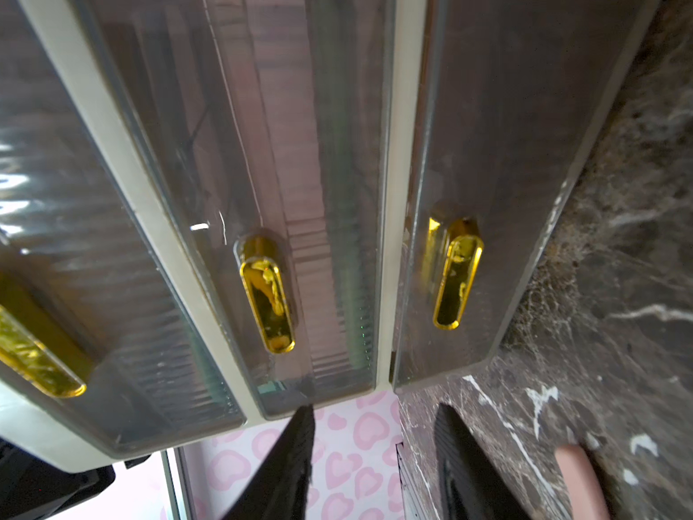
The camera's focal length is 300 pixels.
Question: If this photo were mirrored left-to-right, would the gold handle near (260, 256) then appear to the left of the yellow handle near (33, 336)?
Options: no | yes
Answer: yes

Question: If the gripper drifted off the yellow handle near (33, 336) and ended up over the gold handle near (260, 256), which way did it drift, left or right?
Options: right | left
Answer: right

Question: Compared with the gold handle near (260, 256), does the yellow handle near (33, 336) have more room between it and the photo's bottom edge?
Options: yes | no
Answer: no

